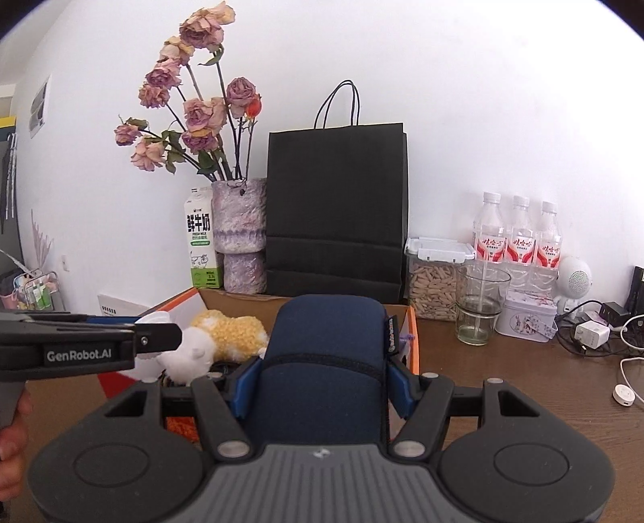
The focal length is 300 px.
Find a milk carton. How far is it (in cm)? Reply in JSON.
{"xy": [206, 267], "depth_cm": 64.2}
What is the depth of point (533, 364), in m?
0.342
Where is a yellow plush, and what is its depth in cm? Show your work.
Pixel: (240, 338)
Edges: (224, 360), (232, 317)
Size in pixels = sqrt((232 - 224)^2 + (360 - 317)^2) = 44 px
Real size ≈ 5.2 cm
Distance from the camera = focal length * real size / size in pixels = 300 * 5.2 / 44 = 35.5 cm
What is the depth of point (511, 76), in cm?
37.6
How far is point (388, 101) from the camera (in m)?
0.483
